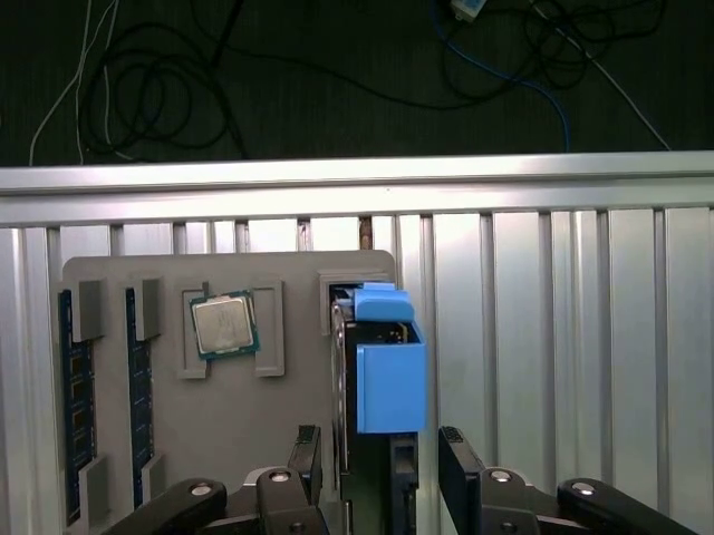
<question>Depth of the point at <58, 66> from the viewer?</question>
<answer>43.0 inches</answer>
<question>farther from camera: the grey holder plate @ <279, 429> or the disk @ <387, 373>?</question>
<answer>the grey holder plate</answer>
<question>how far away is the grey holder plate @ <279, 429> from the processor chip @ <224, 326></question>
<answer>3.0 inches</answer>
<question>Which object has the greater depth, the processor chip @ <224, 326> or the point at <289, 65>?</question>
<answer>the point at <289, 65></answer>
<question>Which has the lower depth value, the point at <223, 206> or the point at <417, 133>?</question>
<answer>the point at <223, 206></answer>
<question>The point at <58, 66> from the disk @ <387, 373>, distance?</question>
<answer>52.8 inches</answer>
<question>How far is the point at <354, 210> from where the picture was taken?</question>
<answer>11.3 inches</answer>
